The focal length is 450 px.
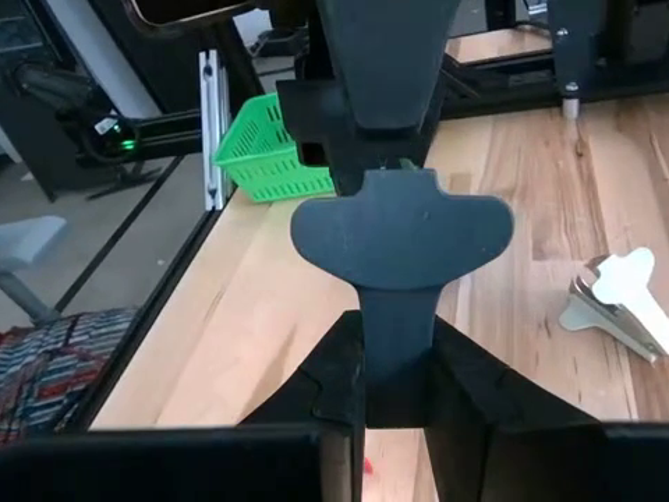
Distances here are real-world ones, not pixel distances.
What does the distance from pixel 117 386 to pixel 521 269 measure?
11.13 inches

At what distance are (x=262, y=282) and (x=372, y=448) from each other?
159mm

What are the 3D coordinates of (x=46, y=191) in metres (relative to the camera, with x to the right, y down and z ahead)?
(-1.641, -0.338, 2.639)

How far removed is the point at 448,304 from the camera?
10.96 inches

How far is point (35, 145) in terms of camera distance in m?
2.425

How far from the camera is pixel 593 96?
0.354 m

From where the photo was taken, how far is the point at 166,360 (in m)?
0.322

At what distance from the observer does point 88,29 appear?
230.8cm

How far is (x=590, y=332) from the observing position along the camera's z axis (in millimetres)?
236

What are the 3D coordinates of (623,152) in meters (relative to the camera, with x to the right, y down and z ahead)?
(0.212, -0.072, 0.322)

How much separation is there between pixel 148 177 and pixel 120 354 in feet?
7.762

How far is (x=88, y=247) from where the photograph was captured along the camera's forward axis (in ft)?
7.057

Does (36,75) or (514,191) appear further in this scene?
(36,75)

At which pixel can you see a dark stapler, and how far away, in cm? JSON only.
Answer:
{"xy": [399, 236], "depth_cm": 7.7}

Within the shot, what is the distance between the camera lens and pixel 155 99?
251.6 cm

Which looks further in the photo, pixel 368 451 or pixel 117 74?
pixel 117 74

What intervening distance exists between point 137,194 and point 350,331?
8.331 ft

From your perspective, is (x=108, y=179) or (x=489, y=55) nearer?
(x=489, y=55)
